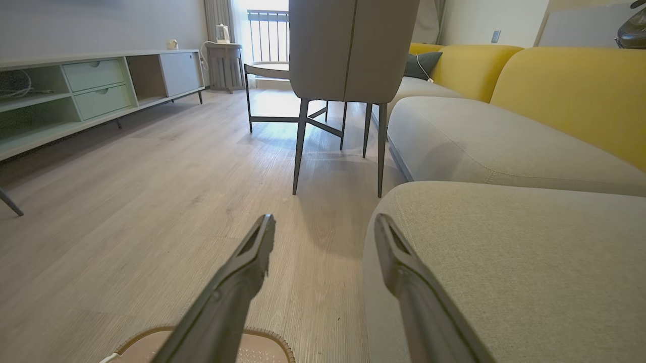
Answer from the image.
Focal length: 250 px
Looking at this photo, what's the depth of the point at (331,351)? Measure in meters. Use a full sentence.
Along the camera's viewing axis, the point at (331,351) is 0.537 m out.

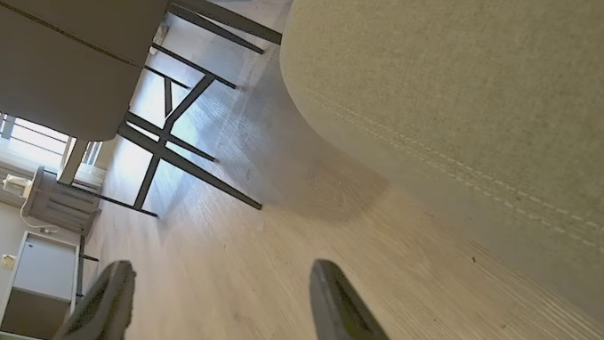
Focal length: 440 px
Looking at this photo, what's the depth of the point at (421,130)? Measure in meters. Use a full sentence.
Along the camera's viewing axis, the point at (421,130) is 0.288 m out.

